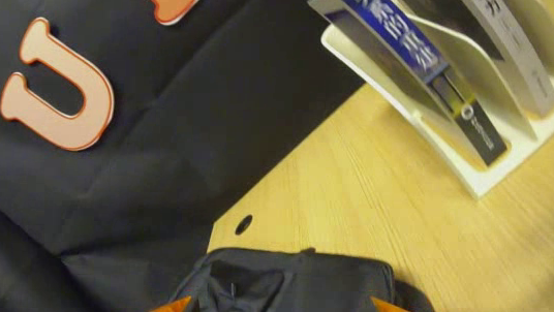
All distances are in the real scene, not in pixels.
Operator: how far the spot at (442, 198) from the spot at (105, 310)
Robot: Roughly 964mm.
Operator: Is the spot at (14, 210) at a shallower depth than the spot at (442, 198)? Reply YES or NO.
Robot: NO.
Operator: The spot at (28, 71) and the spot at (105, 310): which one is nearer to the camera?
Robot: The spot at (28, 71).
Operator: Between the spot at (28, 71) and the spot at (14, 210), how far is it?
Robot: Roughly 499mm.
